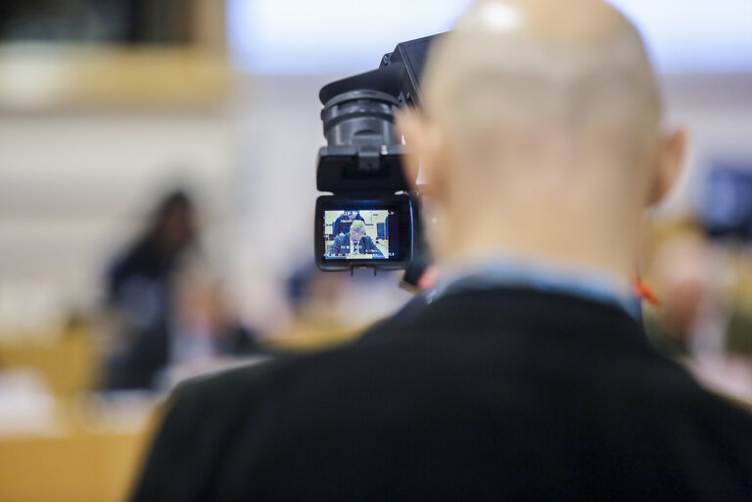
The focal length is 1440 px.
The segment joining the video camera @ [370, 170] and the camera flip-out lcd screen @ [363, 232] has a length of 6.5 cm.
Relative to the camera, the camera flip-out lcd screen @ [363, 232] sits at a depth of 137.5 cm.
